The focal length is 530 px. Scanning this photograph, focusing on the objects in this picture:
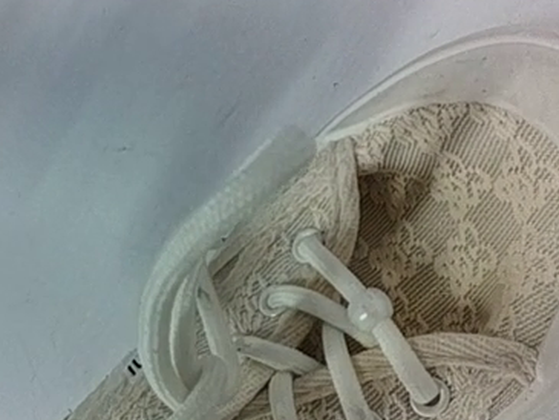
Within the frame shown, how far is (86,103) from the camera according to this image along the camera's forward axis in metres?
0.28

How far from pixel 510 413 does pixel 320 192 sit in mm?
68

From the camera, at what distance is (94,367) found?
0.24 m

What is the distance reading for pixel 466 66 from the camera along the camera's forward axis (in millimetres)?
112

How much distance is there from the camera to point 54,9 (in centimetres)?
32.2

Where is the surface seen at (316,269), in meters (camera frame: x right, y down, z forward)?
(0.009, 0.014, 0.125)

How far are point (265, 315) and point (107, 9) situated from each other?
0.765 feet

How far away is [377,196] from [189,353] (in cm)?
6.2

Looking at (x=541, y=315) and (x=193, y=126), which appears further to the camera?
(x=193, y=126)

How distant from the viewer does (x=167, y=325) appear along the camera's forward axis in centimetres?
11.2

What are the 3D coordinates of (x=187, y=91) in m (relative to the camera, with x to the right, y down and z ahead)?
(-0.041, -0.054, 0.233)

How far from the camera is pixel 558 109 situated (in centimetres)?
9.8

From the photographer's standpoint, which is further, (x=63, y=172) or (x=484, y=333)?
(x=63, y=172)

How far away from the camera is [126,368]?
136mm

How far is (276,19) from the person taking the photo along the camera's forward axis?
0.691 feet

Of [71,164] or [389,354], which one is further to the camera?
[71,164]

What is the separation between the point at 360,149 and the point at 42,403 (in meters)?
0.24
